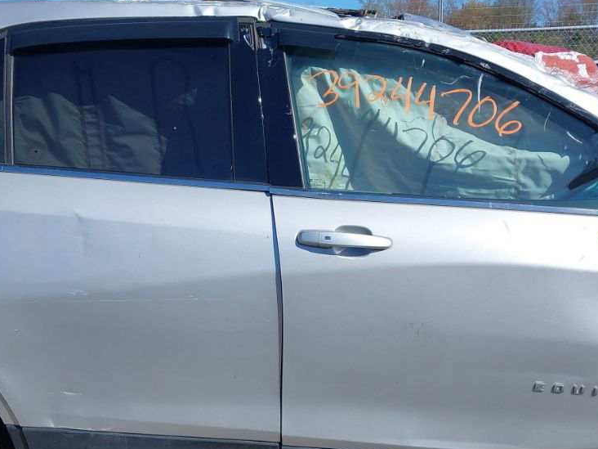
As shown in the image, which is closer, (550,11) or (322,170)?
(322,170)

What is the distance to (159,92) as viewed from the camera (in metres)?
2.40

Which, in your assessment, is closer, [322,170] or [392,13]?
[322,170]

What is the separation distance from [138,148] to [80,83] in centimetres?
32

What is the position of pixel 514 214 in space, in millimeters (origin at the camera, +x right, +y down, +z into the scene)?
(696, -31, 2255)

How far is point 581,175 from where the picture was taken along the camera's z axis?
2331 millimetres

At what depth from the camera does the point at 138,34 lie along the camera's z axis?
240 cm

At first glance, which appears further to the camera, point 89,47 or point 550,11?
point 550,11

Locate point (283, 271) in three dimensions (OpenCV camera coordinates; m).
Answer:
(-0.05, 0.15, 2.21)

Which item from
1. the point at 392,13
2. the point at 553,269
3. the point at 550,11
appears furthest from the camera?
the point at 550,11

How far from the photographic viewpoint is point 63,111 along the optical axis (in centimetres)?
241

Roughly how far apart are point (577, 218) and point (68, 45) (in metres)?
1.81

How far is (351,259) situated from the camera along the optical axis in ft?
7.26

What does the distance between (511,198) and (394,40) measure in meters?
0.67

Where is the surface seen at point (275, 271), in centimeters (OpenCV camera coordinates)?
(-8, 15, 222)

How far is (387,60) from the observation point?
2453 millimetres

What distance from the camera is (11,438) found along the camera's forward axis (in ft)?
7.82

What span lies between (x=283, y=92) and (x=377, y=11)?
0.61 metres

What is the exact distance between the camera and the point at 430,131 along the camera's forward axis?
244cm

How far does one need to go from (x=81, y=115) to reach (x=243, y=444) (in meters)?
1.27

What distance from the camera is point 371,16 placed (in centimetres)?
258

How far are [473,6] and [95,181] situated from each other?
8.49 metres

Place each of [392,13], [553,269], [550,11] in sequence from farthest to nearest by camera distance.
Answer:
[550,11] → [392,13] → [553,269]
